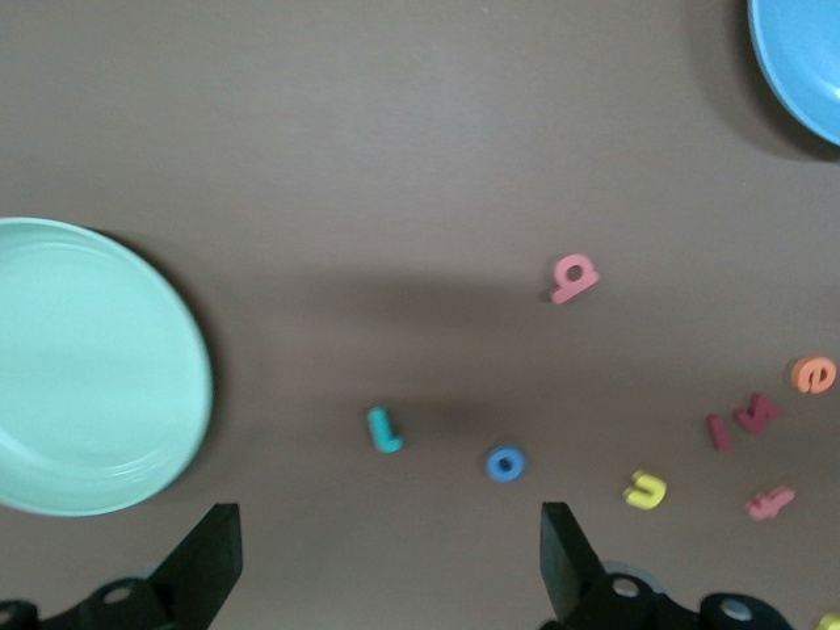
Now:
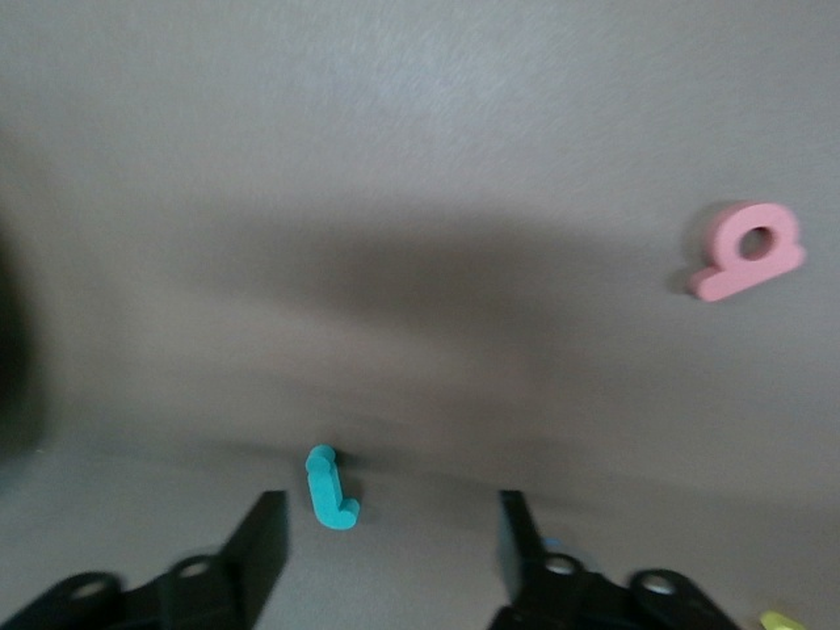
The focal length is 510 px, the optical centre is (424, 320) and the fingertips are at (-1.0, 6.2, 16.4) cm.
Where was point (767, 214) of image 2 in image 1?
[576, 259]
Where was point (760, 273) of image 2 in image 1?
[579, 287]
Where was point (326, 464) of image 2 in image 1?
[382, 414]
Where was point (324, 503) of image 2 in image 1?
[380, 438]
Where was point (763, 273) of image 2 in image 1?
[580, 287]
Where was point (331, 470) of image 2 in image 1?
[384, 419]
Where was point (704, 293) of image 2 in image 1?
[555, 300]
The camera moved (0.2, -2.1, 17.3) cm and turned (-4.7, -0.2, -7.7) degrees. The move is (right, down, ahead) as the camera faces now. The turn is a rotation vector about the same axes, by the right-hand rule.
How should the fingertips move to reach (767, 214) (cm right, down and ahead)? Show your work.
Same point in image 1: (576, 259)
Lens distortion: small
Corrected for the turn = (576, 259) rotated by (4.7, 0.2, 7.7) degrees = (589, 238)
Shift in x = 589 − 767 = -178 px
Pixels from centre = 589 − 424 = 165 px
Depth = (focal length × move right − pixels from centre × move ahead) / shift = (510 × 0.2 − 165 × 17.3) / (-178) = (102 − 2854.5) / (-178) = -2752.5 / (-178) = 15.5 cm
Right of the camera = (x − centre x) × depth / focal length = (767 − 424) × 15.5 / 510 = 10.4 cm
Down from the camera = (y − centre y) × depth / focal length = (214 − 320) × 15.5 / 510 = -3.2 cm
Offset = (right, down, depth) − fingertips = (10.4, -3.2, 15.5) − (-1.0, 6.2, 16.4) = (11.4, -9.4, -0.9) cm
Between the fingers? no
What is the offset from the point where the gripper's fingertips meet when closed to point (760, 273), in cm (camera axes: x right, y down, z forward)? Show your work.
Same point in image 1: (579, 287)
Lens distortion: small
Corrected for the turn = (579, 287) rotated by (4.7, 0.2, 7.7) degrees = (588, 266)
Shift in x = 588 − 760 = -172 px
Pixels from centre = 588 − 424 = 164 px
Depth = (focal length × move right − pixels from centre × move ahead) / shift = (510 × 0.2 − 164 × 17.3) / (-172) = (102 − 2837.2) / (-172) = -2735.2 / (-172) = 15.9 cm
Right of the camera = (x − centre x) × depth / focal length = (760 − 424) × 15.9 / 510 = 10.5 cm
Down from the camera = (y − centre y) × depth / focal length = (273 − 320) × 15.9 / 510 = -1.5 cm
Offset = (right, down, depth) − fingertips = (10.5, -1.5, 15.9) − (-1.0, 6.2, 16.4) = (11.5, -7.7, -0.5) cm
Between the fingers? no
